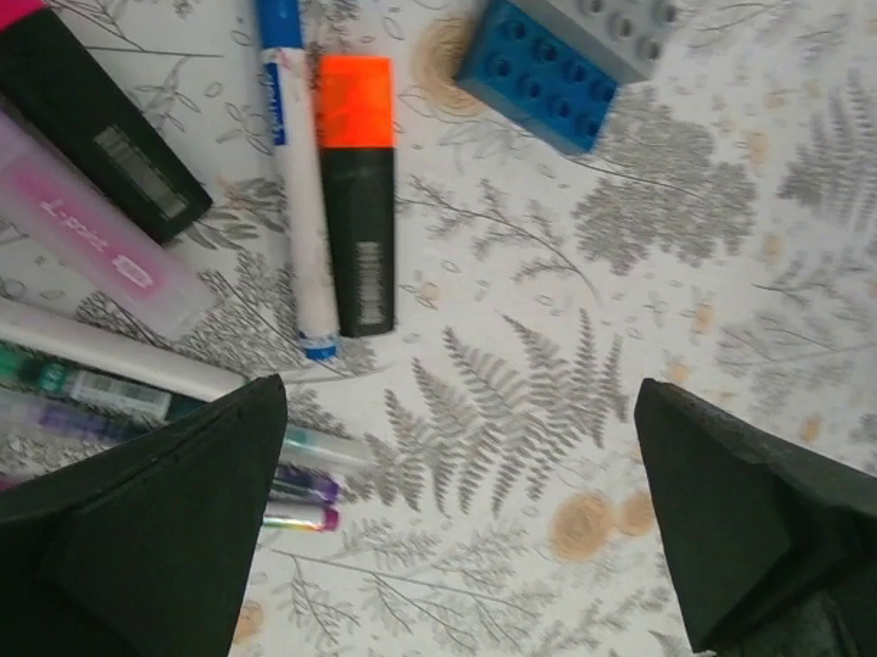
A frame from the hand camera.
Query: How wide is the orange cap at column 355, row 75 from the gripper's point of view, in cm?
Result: Around 2.6 centimeters across.
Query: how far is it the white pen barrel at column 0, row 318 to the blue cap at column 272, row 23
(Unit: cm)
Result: Around 13.0 centimeters, point to point.
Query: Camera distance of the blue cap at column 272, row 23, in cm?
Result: Its depth is about 20.8 centimeters.
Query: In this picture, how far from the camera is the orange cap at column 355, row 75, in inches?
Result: Somewhere near 8.7 inches.
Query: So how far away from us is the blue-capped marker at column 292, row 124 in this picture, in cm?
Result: 21.6 centimeters, roughly.
